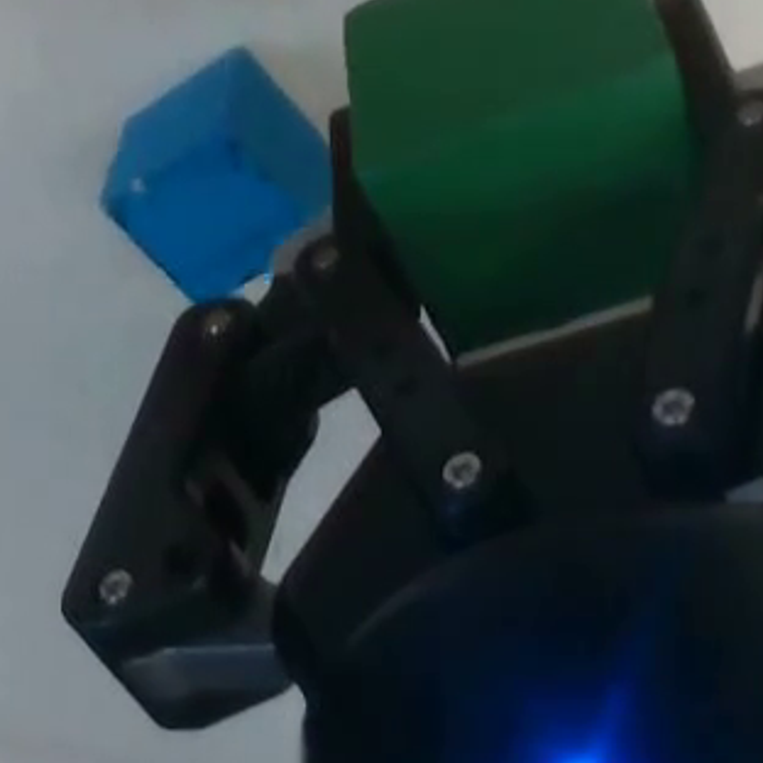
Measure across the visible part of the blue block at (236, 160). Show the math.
Actual span ≈ 6.8 cm
Endpoints: (138, 246), (297, 108)
Apparent span = √((297 - 138)² + (246 - 108)²) = 211 px
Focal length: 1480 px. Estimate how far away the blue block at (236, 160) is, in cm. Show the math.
Distance from the camera = focal length × actual span / apparent span = 1480 × 6.8 / 211 = 47.7 cm
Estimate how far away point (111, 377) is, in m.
0.558
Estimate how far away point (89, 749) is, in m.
0.708
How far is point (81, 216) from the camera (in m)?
0.512
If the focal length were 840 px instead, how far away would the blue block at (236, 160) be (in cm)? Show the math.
Distance from the camera = focal length × actual span / apparent span = 840 × 6.8 / 211 = 27.1 cm
